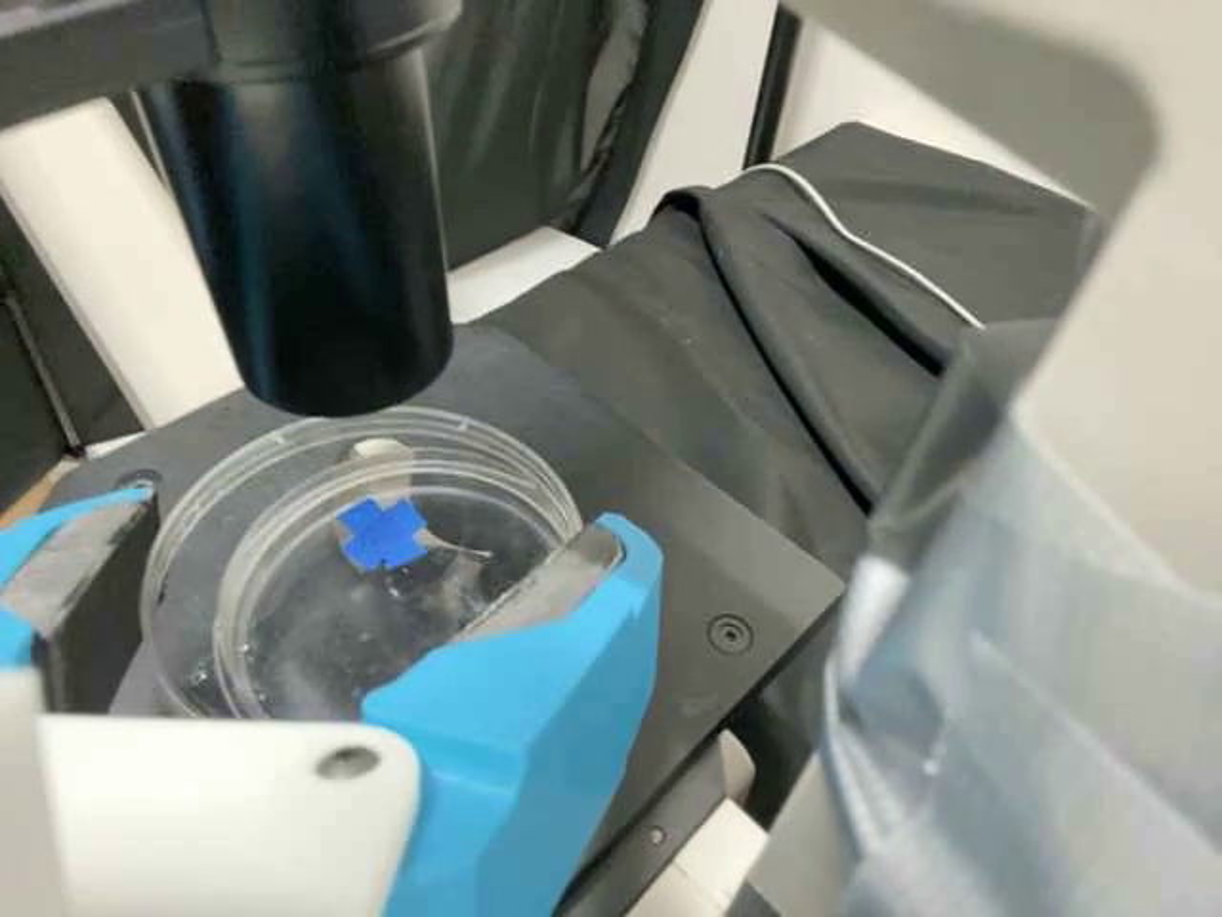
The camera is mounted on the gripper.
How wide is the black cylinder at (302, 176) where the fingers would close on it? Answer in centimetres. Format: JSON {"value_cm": 4.3}
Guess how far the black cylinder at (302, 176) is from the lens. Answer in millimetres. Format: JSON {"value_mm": 138}
